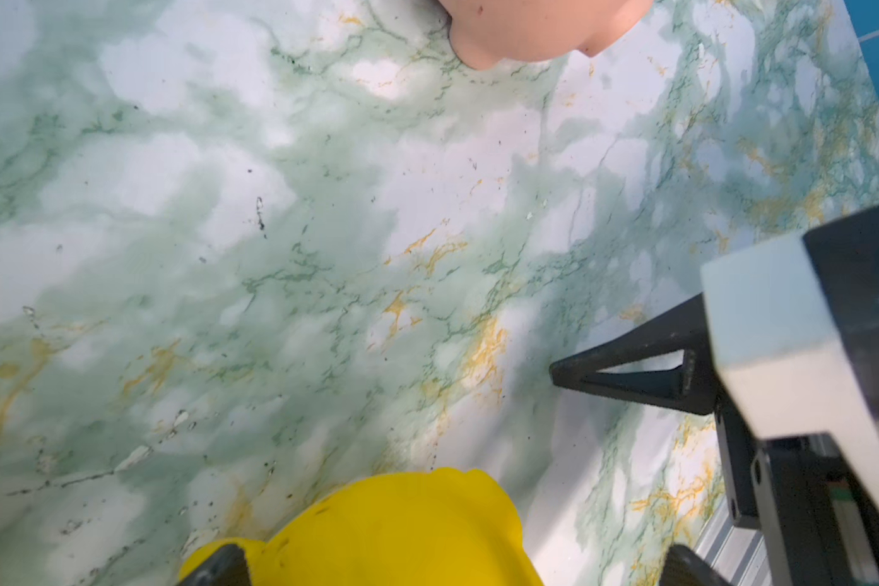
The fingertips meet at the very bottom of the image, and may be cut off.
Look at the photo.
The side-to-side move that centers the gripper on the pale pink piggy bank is 0.029 m to the right.
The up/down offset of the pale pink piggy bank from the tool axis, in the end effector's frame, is 0.115 m up.
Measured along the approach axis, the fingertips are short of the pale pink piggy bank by 0.136 m.
